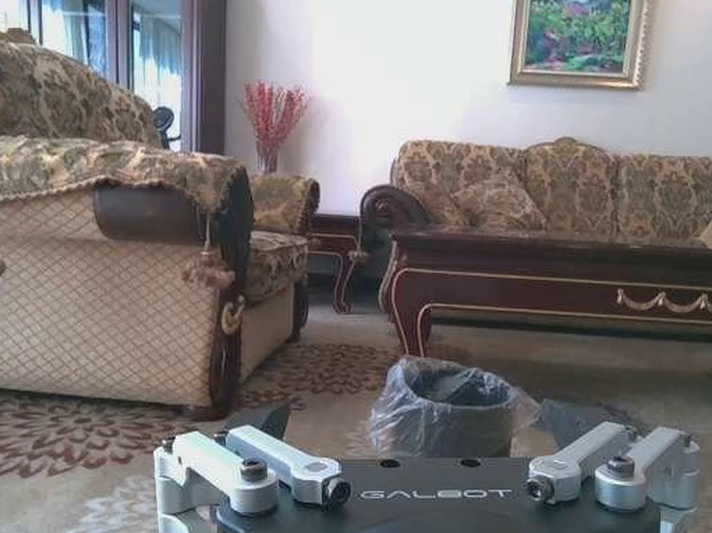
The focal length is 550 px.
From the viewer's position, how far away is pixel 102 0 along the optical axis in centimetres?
328.9

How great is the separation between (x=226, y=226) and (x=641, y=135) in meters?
2.94

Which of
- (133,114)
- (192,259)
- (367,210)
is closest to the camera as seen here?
(192,259)

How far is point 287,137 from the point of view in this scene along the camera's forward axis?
11.826ft

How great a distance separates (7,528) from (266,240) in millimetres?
987

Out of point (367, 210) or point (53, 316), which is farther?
point (367, 210)

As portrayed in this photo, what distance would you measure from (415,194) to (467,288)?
4.344 ft

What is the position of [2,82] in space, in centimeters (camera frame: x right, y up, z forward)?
(-89.1, 46.4, 144.9)

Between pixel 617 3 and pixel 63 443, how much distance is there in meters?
3.59

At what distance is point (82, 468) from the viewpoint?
115.7cm

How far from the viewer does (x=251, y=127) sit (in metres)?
3.63

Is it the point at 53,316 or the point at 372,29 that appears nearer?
the point at 53,316

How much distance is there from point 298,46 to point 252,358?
8.215 ft

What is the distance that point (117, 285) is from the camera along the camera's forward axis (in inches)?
55.21

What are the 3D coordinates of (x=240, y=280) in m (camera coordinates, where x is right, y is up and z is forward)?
(-0.305, -0.038, 1.477)

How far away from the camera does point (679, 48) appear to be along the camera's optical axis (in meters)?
3.23

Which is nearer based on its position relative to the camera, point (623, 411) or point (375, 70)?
point (623, 411)

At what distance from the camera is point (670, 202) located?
299.8cm

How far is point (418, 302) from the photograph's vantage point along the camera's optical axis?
150.8 centimetres

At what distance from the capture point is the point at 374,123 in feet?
11.58

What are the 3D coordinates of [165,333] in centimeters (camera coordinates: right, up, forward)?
(-47.1, -16.6, 138.2)

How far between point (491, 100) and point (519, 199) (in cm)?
80.1

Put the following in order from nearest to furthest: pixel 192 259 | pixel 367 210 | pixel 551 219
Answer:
pixel 192 259
pixel 367 210
pixel 551 219
